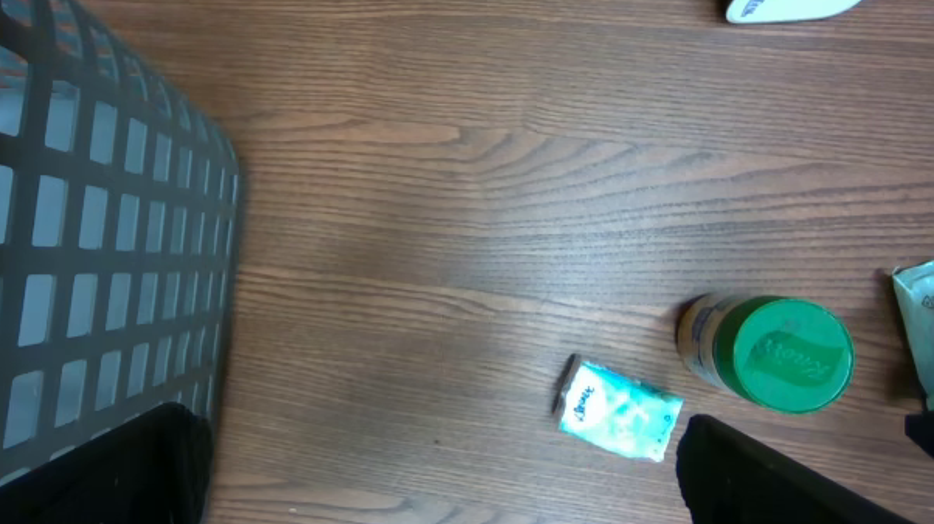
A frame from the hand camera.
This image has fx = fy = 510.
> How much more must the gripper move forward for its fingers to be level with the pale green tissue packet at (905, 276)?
243mm
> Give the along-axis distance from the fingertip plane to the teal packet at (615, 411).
191mm
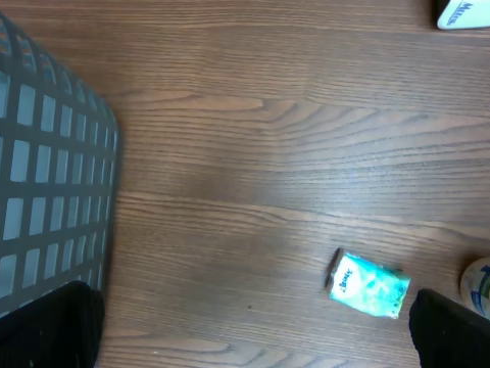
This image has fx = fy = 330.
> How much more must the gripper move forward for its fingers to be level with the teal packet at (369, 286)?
191mm
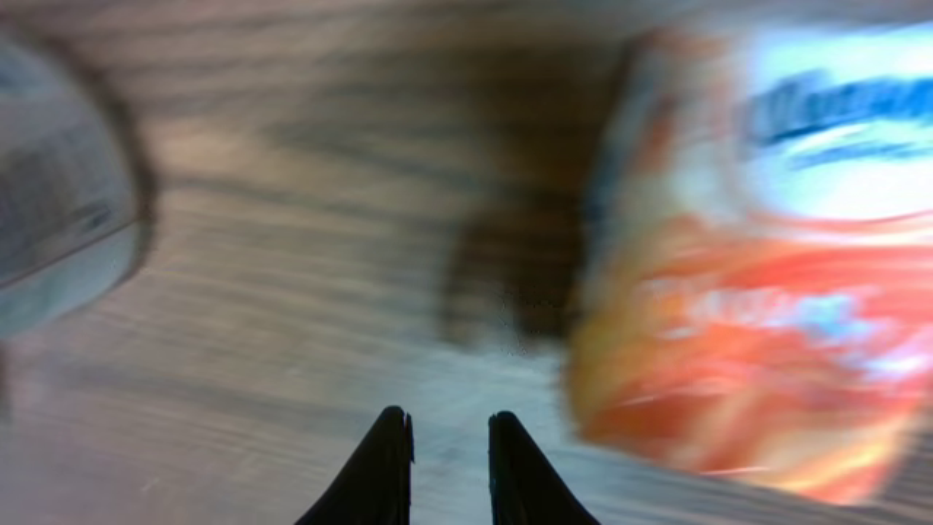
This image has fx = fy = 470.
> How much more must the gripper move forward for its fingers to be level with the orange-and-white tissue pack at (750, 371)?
10mm
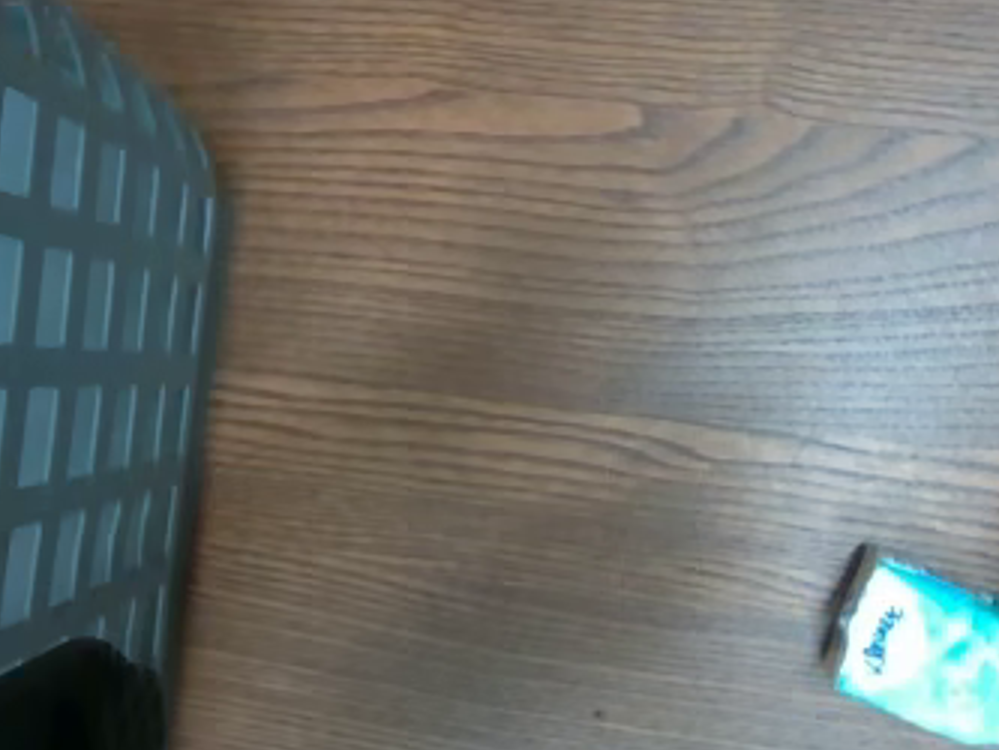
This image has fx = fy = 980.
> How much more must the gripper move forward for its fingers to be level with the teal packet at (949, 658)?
191mm
